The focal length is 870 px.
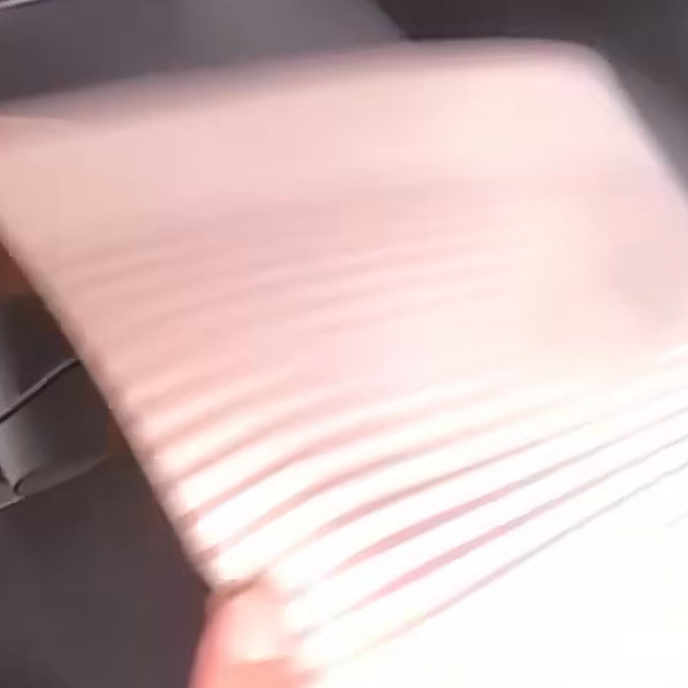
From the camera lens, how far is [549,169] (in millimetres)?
372

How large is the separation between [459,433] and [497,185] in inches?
4.45

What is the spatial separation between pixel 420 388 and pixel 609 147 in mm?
145

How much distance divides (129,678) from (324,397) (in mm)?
304

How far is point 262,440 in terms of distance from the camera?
0.335m

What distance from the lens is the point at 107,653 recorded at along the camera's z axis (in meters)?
0.552

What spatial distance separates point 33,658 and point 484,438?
1.126 feet

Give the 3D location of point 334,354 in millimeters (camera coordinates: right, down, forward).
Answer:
(-3, 5, 343)

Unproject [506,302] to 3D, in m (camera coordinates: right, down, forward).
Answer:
(0.073, -0.018, 0.390)

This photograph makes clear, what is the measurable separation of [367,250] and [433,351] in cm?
6.8

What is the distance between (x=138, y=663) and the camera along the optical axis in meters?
0.549

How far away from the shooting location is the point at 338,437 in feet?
1.179

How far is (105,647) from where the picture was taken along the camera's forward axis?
0.554 metres

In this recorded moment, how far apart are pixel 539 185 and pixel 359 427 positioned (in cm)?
12.8

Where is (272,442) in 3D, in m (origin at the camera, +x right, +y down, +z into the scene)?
(-0.028, 0.039, 0.339)

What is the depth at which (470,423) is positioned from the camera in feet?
1.306

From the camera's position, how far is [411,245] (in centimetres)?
34.5

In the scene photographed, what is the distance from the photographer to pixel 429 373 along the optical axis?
381mm
